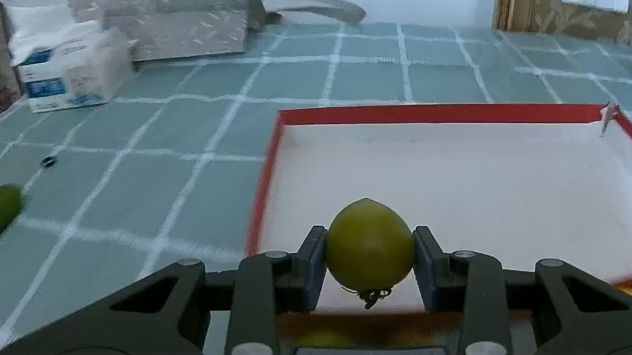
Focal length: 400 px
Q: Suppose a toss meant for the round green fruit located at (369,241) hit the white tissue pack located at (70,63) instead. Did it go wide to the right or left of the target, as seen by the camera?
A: Left
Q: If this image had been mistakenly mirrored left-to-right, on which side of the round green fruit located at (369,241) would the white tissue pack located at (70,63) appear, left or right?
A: Right
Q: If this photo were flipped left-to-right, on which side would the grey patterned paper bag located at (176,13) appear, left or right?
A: Right
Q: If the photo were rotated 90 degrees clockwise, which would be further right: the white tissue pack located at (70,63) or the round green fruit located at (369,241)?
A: The white tissue pack
